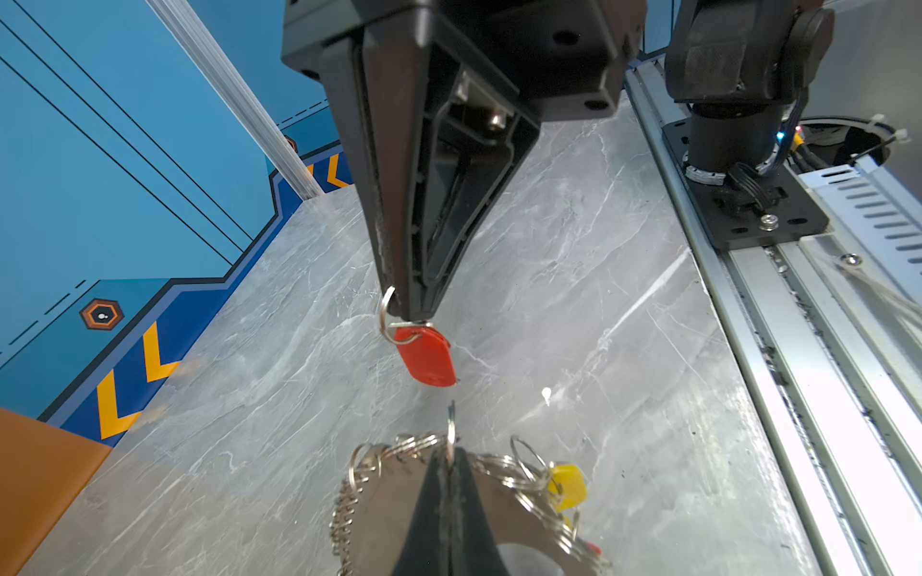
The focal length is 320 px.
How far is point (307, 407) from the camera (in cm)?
34.2
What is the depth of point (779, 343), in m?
0.210
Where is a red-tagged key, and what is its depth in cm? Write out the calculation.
Position in the image: (427, 356)
Endpoints: (404, 361), (449, 352)
Size in the image = sqrt((449 - 404)**2 + (361 - 352)**2) = 46 px
Physical size ~ 1.8 cm
Depth = focal length * physical size / size in the image = 320 * 1.8 / 46 = 12.5 cm
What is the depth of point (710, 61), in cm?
23.0
